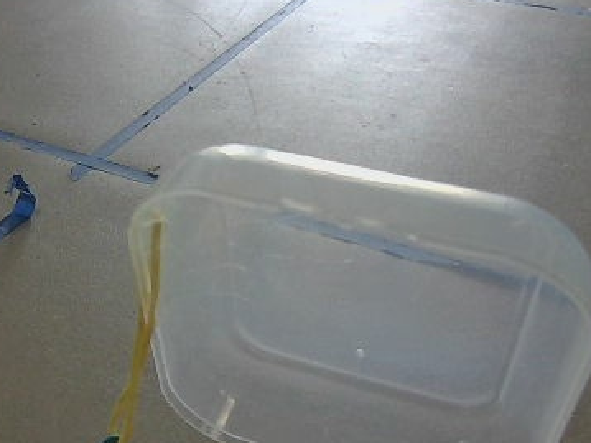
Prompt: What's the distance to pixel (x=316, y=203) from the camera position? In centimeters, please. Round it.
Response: 18 cm from the camera.

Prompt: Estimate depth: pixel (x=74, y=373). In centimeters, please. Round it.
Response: Depth: 30 cm.

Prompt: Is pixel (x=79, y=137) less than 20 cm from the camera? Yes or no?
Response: no

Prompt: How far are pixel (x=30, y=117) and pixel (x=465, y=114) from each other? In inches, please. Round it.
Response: My estimate is 11 in.

